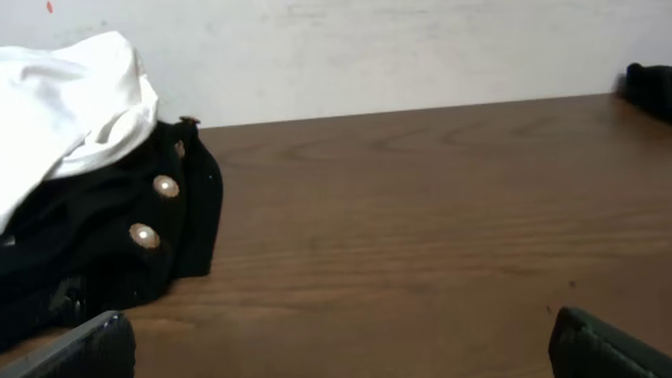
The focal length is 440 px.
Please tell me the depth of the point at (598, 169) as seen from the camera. 499 mm.
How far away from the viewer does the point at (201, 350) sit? Close to 298 mm.
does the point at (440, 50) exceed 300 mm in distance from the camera Yes
